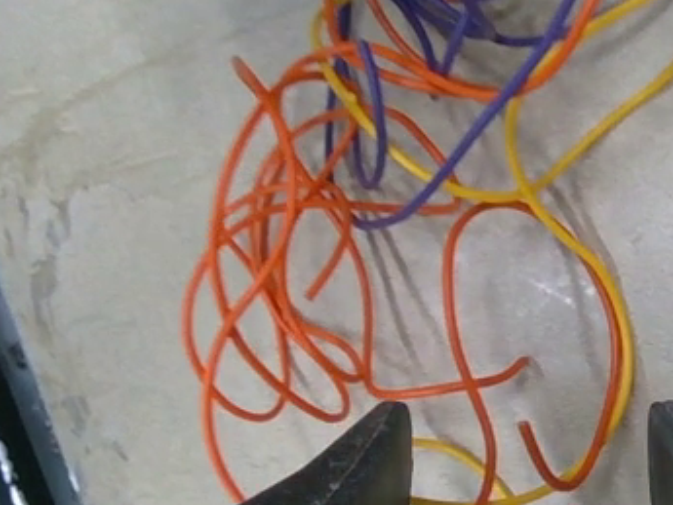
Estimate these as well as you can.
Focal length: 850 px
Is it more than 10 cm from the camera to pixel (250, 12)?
Yes
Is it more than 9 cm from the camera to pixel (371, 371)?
Yes
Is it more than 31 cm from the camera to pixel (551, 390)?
No
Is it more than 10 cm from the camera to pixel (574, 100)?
Yes
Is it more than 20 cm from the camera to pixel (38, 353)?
Yes
